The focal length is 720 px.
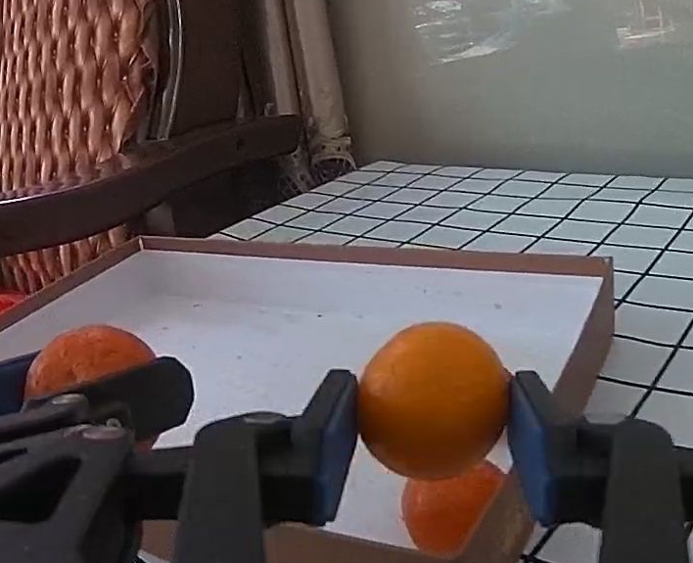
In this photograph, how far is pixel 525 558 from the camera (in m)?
0.24

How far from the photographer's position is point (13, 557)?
0.06 m

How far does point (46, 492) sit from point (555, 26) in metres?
0.66

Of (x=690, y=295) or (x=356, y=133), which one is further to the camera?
(x=356, y=133)

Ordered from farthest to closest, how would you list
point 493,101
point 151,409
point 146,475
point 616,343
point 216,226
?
point 216,226 → point 493,101 → point 616,343 → point 151,409 → point 146,475

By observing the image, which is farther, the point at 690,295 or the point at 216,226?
the point at 216,226

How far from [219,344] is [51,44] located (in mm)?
655

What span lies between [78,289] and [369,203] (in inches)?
11.56

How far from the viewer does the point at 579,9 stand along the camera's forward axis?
0.61 metres

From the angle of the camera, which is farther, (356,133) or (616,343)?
(356,133)

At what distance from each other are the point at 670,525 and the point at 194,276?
1.486 ft

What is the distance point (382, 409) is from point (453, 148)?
669mm

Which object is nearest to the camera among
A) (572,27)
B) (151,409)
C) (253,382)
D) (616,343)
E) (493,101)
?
(151,409)

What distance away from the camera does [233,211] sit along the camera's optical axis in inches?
30.87

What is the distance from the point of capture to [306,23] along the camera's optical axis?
31.19 inches

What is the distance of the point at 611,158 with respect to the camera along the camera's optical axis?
0.65m

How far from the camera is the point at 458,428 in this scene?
12.9 cm

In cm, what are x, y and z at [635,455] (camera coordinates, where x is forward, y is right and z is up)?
(8.4, 3.5, -2.2)

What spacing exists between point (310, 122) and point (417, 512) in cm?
65.8

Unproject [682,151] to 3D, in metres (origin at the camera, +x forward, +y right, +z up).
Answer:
(0.597, 0.300, 0.114)

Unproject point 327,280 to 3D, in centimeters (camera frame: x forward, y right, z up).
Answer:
(44.1, -1.2, 0.1)

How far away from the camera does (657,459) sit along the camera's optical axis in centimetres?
8.2

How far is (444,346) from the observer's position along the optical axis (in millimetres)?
136
